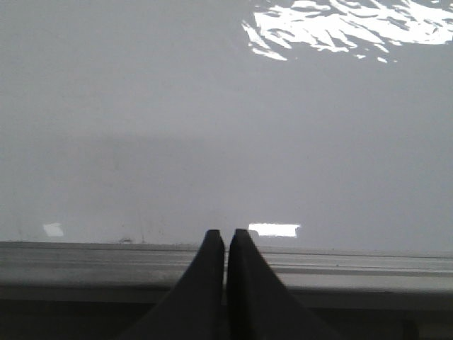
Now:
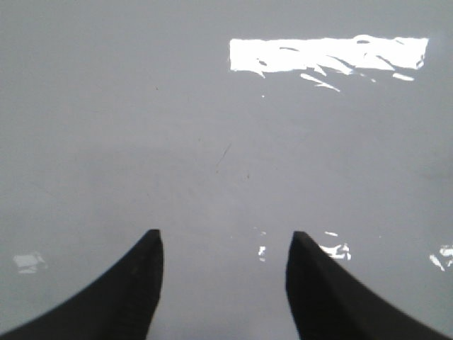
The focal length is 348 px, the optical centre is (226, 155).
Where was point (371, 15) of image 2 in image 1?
out of view
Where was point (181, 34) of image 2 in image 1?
out of view
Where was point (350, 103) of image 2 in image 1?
out of view
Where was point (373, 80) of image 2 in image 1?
out of view
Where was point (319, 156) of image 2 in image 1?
out of view
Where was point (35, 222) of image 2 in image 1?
[45, 67]
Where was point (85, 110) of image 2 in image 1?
out of view
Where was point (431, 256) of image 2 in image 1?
out of view
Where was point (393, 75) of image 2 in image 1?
out of view
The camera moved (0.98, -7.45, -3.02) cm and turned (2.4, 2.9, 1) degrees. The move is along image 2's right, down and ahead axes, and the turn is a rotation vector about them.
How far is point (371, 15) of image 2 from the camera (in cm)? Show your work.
Match in image 1: out of view, so can't triangulate
Depth by eye ≈ 22.5 cm
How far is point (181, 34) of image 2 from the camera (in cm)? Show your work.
Match in image 1: out of view, so can't triangulate
Depth by eye ≈ 22.2 cm
